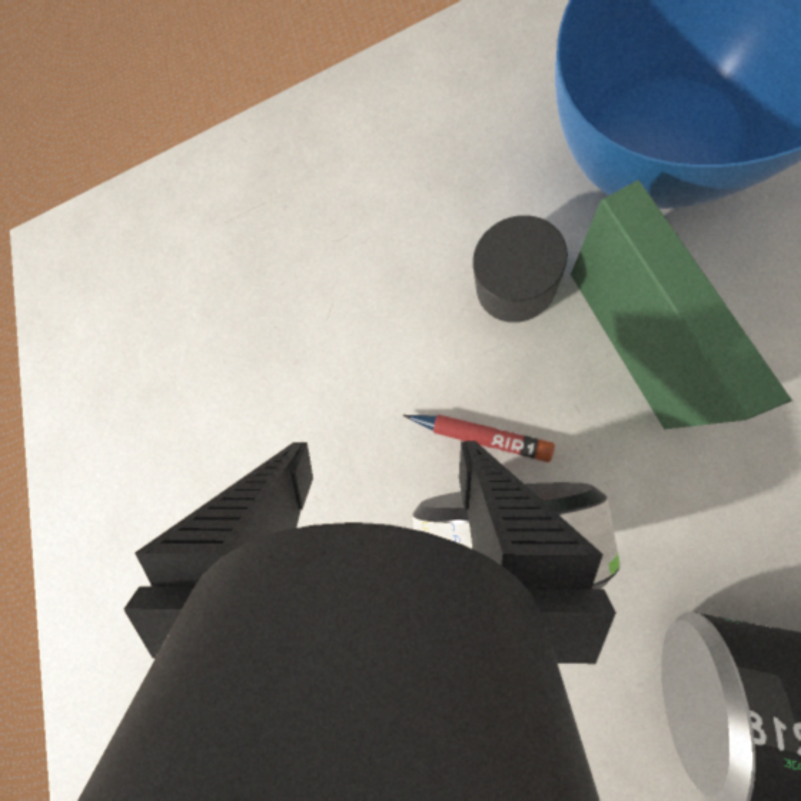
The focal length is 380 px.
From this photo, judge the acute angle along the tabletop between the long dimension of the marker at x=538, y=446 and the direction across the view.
Approximately 15 degrees

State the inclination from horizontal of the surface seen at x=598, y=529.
Approximately 51 degrees

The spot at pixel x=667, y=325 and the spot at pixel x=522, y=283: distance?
Approximately 6.7 cm

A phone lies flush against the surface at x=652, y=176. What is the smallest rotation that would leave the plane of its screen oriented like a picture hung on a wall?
Approximately 7 degrees

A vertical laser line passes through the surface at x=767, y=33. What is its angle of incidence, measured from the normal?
Approximately 64 degrees

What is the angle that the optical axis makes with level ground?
Approximately 74 degrees

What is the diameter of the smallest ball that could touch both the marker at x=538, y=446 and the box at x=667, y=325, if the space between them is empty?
Approximately 5.3 cm

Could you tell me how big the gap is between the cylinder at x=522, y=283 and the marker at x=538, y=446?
Approximately 6.3 cm

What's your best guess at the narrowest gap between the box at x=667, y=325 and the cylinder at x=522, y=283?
Approximately 0.7 cm

